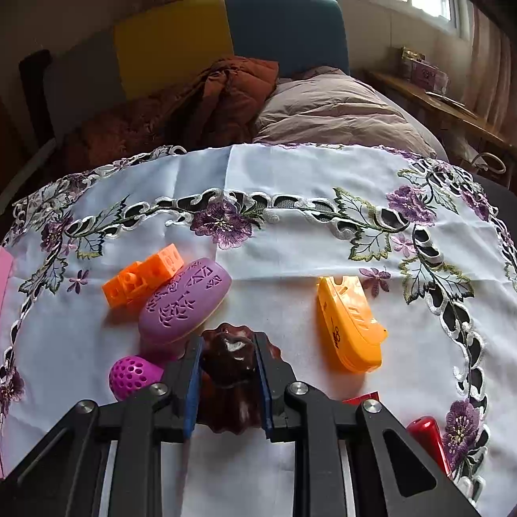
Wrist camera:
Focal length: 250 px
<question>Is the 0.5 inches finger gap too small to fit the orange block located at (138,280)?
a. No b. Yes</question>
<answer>b</answer>
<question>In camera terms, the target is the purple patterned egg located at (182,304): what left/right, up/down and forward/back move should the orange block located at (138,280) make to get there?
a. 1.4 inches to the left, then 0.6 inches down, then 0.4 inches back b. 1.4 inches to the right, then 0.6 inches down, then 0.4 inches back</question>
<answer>b</answer>
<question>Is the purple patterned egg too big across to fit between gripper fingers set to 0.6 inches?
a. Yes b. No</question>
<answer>a</answer>
